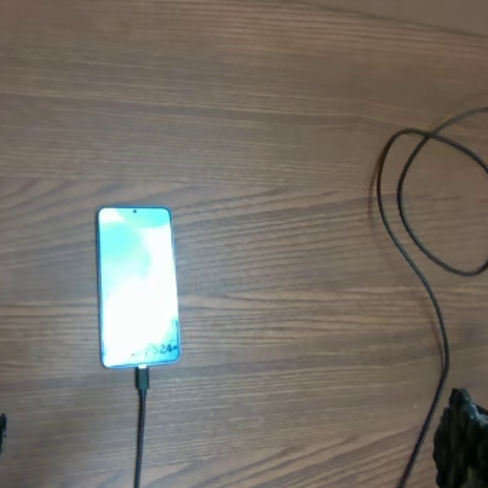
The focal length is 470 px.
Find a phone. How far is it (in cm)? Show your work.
Location: (136, 263)
Endpoints: (131, 207), (141, 365)
Size in the image = √((141 − 131)² + (365 − 207)²) = 158 px
True size ≈ 15.7 cm
Distance from the camera = focal length × true size / size in the image = 470 × 15.7 / 158 = 46.7 cm
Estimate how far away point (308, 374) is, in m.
0.508
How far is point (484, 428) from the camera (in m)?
0.084
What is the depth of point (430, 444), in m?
0.539
